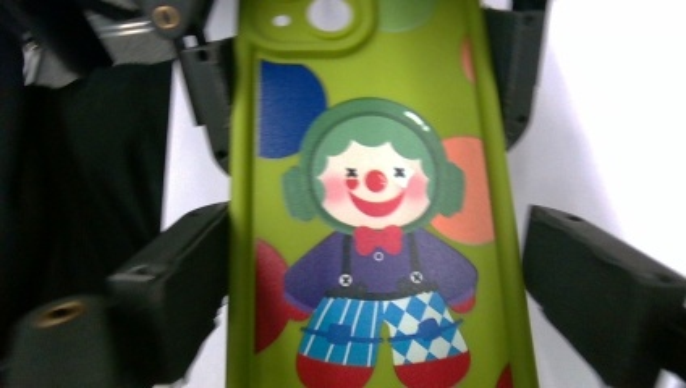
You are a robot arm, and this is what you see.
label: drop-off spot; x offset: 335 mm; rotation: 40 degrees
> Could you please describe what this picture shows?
A green phone case decorated with a cartoon clown is seen between the black fingers of a gripper, against a white surface with a dark area on the left.
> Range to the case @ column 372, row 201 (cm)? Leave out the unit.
8.4
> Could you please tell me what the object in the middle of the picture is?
It is a phone case with a clown design.
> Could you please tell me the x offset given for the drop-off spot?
335 mm
